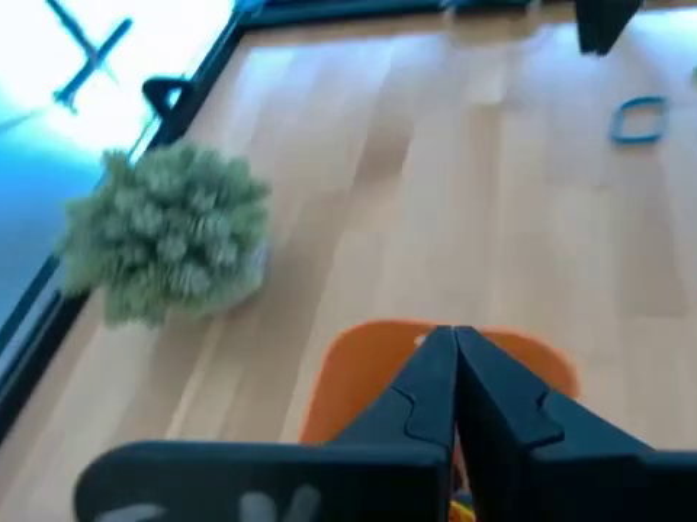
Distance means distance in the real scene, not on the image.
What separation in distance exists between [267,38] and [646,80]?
1.644ft

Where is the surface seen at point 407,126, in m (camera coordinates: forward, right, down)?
(0.502, 0.064, -0.144)

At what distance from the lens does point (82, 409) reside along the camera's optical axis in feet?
1.333

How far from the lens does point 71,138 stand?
8.102ft

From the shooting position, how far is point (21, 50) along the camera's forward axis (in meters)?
3.293

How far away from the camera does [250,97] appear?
61.3 cm

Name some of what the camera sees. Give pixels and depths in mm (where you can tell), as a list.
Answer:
- small potted plant (166, 239): 325 mm
- blue band (638, 119)

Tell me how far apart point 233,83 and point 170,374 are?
0.412 m

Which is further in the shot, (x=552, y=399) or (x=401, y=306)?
(x=401, y=306)

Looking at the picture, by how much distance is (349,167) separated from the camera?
0.490 m

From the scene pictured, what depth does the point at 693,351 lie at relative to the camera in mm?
293

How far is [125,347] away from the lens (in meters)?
0.432

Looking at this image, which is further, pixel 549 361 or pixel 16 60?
pixel 16 60

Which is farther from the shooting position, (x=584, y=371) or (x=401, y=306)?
(x=401, y=306)

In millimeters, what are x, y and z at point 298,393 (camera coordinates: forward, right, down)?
(359, -37, 100)

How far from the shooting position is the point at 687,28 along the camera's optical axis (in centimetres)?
47.5

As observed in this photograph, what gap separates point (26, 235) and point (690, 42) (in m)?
2.353

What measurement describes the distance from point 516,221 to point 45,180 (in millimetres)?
2468
